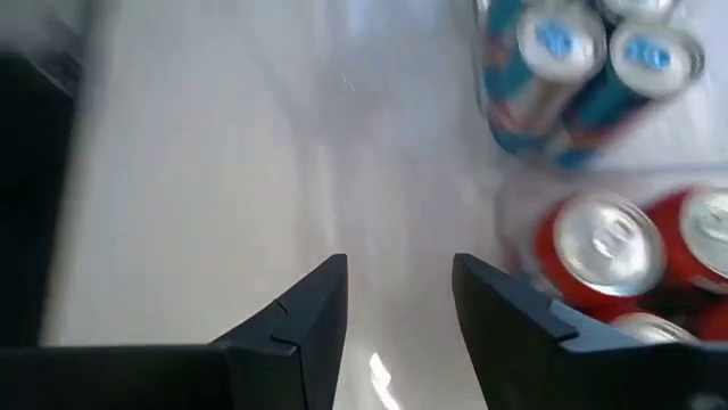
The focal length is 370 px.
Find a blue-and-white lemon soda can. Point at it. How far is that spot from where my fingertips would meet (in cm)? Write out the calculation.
Where the fingertips would meet: at (406, 270), depth ~ 10.9 cm
Blue-and-white lemon soda can: at (554, 57), depth ~ 20.7 cm
Forward = object depth - fingertip depth = 20.7 - 10.9 = 9.8 cm
Right of the fingertips ~ 9.3 cm
Down from the fingertips ~ -10.2 cm
Total distance = sqrt(forward**2 + right**2 + down**2) = sqrt(9.8**2 + 9.3**2 + (-10.2)**2) = 16.9 cm
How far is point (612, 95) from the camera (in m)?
0.21
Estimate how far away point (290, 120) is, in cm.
35.7
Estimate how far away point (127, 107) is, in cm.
36.8
